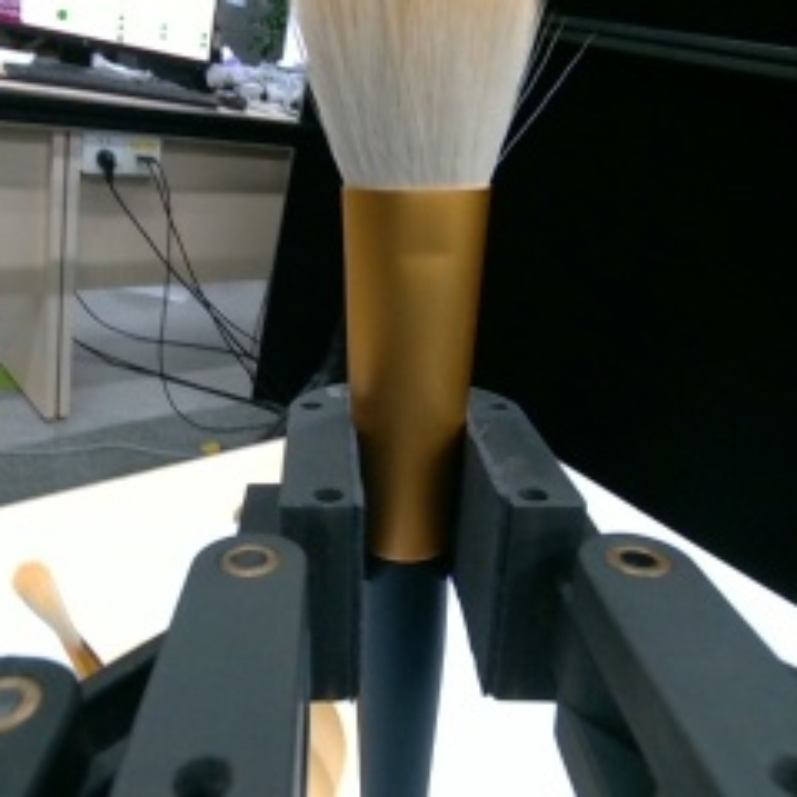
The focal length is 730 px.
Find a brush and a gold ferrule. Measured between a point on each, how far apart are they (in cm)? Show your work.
Brush: at (415, 58), depth: about 7.6 cm
Gold ferrule: at (415, 231), depth: about 8.4 cm
Offset across the image: about 1.6 cm
Depth offset = 8.4 - 7.6 = 0.8 cm
Total distance = sqrt(offset across the image^2 + depth offset^2) = sqrt(1.6^2 + 0.8^2) = 1.8 cm
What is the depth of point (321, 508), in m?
0.08
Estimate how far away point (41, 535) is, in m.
0.43
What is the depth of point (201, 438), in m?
1.78
